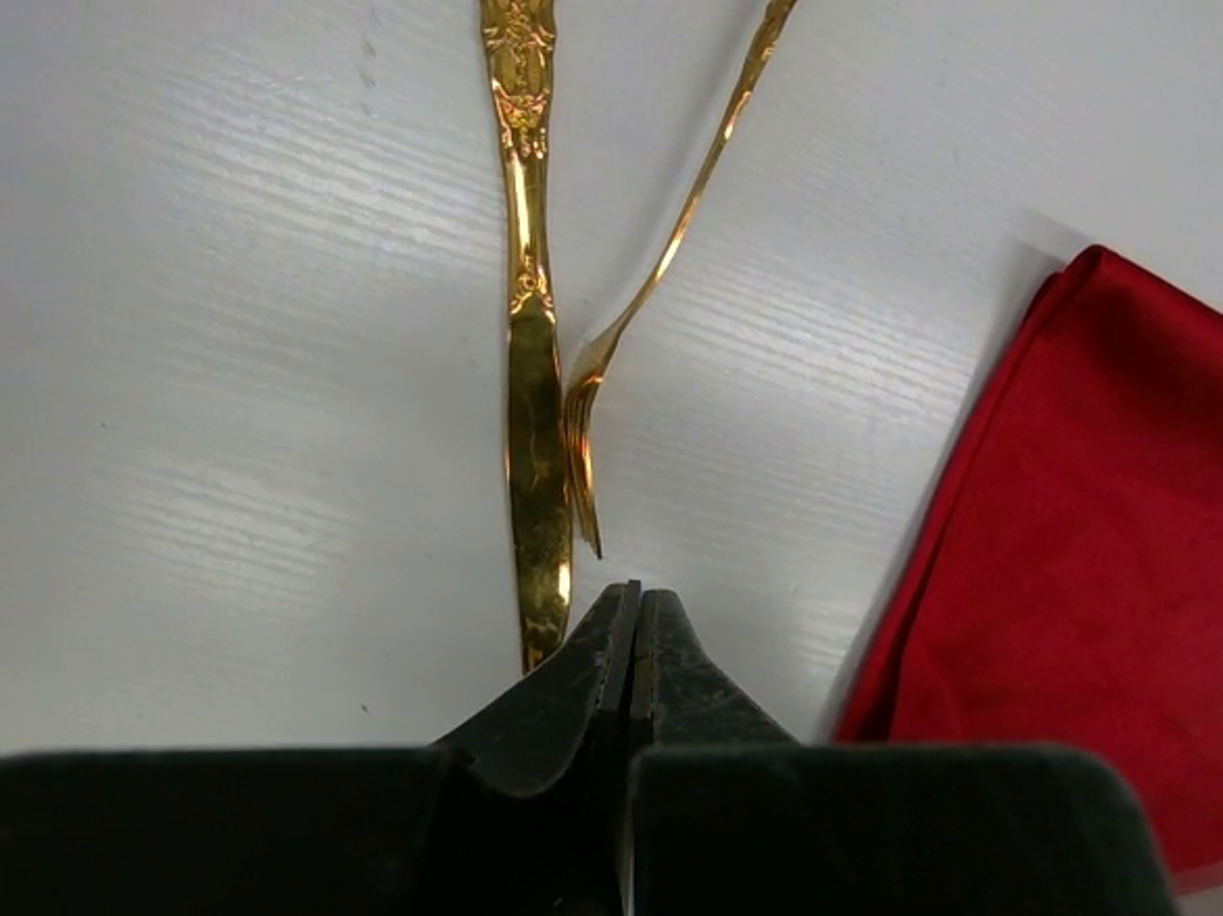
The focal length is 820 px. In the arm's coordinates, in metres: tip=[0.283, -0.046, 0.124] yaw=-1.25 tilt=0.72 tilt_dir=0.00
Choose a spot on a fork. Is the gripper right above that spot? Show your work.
Fork: at (591, 366)
Going straight down, the gripper lands at: (558, 488)
Offset right in the image: about 0.012 m
Offset up in the image: about 0.038 m
Image right, in the arm's axes = (cos(yaw), sin(yaw)) = (cos(-1.25), sin(-1.25)) = (0.315, -0.949)
Image up, in the arm's axes = (-sin(yaw), cos(yaw)) = (0.949, 0.315)
Move = offset right * image right + offset up * image up = 0.012 * (0.315, -0.949) + 0.038 * (0.949, 0.315) = (0.040, 0.001) m
Target = tip + move = (0.283, -0.046) + (0.040, 0.001) = (0.323, -0.045) m
Length of the move = sqrt(0.040^2 + 0.001^2) = 0.040 m
Lined up (within 0.02 m)? 0.040 >= 0.02, so no
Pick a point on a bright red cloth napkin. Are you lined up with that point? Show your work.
Bright red cloth napkin: at (1115, 593)
Going straight down, the gripper lands at: (558, 488)
Offset right in the image: about 0.224 m
Offset up in the image: about -0.056 m
Image right, in the arm's axes = (cos(yaw), sin(yaw)) = (cos(-1.25), sin(-1.25)) = (0.315, -0.949)
Image up, in the arm's axes = (-sin(yaw), cos(yaw)) = (0.949, 0.315)
Move = offset right * image right + offset up * image up = 0.224 * (0.315, -0.949) + (-0.056) * (0.949, 0.315) = (0.017, -0.230) m
Target = tip + move = (0.283, -0.046) + (0.017, -0.230) = (0.300, -0.276) m
Length of the move = sqrt(0.017^2 + (-0.230)^2) = 0.231 m
Lined up (within 0.02 m)? 0.231 >= 0.02, so no
